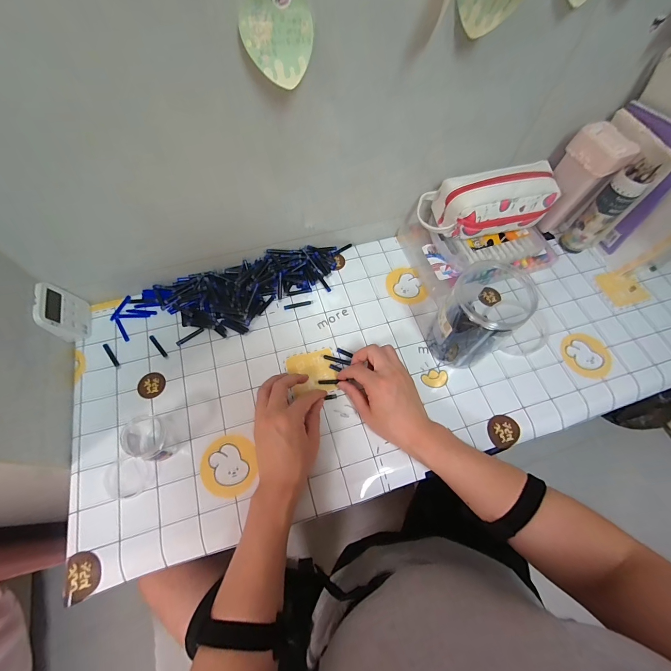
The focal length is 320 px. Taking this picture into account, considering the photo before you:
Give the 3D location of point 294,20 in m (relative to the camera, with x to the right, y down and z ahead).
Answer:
(-0.040, -0.304, 0.313)

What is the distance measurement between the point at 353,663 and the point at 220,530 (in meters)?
0.205

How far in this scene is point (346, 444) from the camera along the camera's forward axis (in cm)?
46.5

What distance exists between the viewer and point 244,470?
1.460 ft

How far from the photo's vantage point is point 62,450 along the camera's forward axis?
0.433m

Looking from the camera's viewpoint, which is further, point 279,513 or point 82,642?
point 82,642

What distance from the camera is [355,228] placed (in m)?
0.607

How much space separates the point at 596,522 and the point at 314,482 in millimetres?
319

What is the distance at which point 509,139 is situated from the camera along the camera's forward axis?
1.756ft

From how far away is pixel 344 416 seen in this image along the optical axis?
48.3cm

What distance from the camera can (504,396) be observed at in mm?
512

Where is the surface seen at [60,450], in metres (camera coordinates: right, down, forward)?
(-0.366, 0.153, 0.432)

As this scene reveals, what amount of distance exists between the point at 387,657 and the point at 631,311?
67.4 cm

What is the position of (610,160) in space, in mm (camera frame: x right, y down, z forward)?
(435, -277, 513)

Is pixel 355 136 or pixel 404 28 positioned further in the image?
pixel 355 136

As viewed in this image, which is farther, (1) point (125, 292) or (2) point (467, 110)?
(1) point (125, 292)

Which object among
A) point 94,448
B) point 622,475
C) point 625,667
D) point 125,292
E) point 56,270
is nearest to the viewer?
point 625,667

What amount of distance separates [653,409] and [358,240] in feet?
2.298

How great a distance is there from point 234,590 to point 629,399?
641mm

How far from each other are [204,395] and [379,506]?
0.837 meters

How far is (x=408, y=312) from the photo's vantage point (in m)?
0.567

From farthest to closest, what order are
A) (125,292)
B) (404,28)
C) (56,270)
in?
(125,292)
(56,270)
(404,28)

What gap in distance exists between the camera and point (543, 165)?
1.800 feet
